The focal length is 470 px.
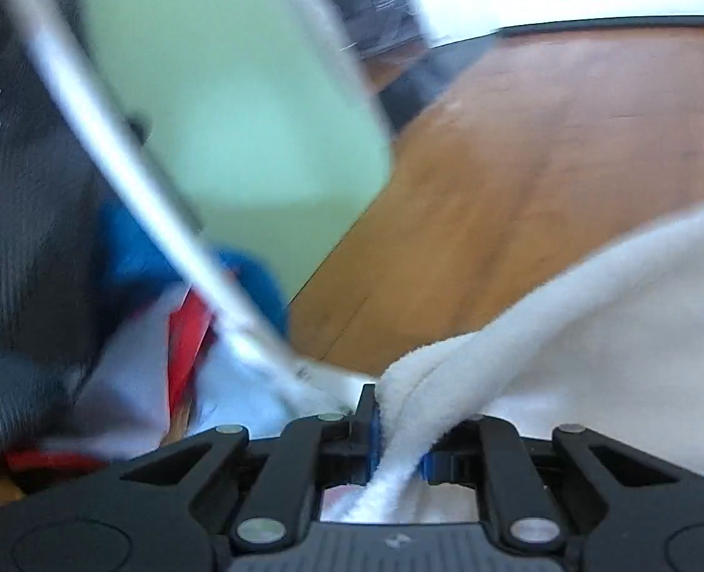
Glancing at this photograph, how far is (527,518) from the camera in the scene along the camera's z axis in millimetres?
63

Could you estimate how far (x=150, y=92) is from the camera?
55.2 cm

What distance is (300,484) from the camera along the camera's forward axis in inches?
3.04

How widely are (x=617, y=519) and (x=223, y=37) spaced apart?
28.70 inches

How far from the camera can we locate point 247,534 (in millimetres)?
64

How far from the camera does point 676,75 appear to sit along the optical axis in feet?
1.97

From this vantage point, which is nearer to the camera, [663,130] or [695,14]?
[663,130]

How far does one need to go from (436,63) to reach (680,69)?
734mm

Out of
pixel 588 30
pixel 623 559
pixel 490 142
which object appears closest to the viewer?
pixel 623 559

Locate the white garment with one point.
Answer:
[671,325]

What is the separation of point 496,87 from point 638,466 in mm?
937

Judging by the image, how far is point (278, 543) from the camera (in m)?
0.06

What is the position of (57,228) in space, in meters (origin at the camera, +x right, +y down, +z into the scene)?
(-0.296, -0.060, 0.398)

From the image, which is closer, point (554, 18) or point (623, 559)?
point (623, 559)

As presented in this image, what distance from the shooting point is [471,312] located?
1.419 feet

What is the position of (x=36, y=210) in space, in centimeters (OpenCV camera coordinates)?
(-31.2, -7.7, 38.0)

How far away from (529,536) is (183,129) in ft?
2.10

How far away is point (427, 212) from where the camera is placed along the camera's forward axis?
60.8 centimetres
